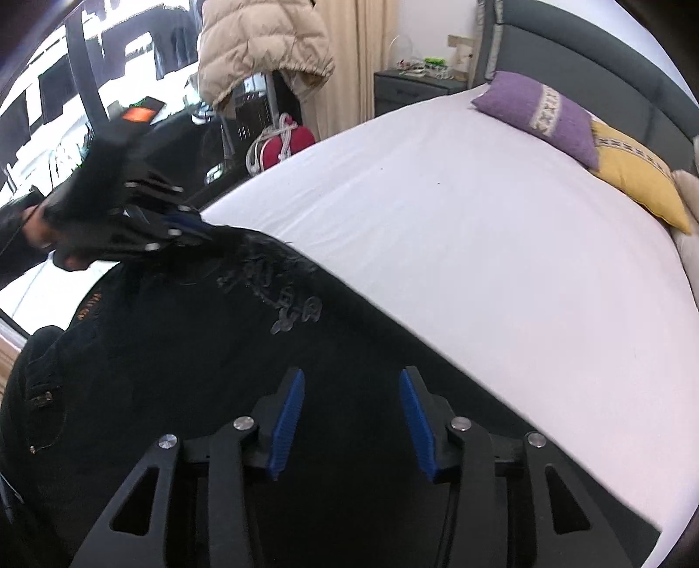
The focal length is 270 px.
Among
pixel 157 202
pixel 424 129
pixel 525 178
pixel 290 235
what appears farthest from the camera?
pixel 424 129

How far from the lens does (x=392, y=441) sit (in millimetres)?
157

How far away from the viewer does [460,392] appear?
0.170m

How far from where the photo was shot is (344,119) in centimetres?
118.2

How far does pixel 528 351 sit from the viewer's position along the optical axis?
20.6 cm

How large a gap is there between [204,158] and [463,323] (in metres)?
1.402

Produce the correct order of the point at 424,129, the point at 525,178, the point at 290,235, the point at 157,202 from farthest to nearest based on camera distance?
the point at 424,129
the point at 525,178
the point at 290,235
the point at 157,202

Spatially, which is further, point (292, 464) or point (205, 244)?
point (205, 244)

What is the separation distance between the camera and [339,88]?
100.4cm

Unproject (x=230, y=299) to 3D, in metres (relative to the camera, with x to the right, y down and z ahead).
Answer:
(-0.101, -0.006, 0.212)

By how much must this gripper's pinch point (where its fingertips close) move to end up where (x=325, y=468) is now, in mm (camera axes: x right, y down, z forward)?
(-17, 67, 19)

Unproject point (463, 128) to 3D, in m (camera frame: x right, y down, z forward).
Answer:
(0.259, -0.409, 0.480)

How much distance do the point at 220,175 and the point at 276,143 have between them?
0.460m

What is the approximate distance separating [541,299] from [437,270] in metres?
0.122

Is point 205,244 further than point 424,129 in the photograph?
No

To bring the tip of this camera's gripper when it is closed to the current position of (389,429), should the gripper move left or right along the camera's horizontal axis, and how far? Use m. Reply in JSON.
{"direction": "right", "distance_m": 0.025}

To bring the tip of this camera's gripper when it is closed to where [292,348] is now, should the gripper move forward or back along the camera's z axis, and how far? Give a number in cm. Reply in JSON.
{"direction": "forward", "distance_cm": 6.4}

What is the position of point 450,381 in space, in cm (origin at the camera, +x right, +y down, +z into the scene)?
(7.0, 5.3, 17.5)

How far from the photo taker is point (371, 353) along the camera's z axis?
0.191 meters

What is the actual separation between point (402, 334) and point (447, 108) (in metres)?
0.720

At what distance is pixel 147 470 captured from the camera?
0.166 ft

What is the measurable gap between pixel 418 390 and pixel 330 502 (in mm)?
104

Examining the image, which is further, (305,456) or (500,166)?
(500,166)

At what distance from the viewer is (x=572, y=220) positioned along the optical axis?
0.312 metres

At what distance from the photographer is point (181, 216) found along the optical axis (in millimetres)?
213

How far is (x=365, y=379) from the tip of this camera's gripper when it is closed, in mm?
55
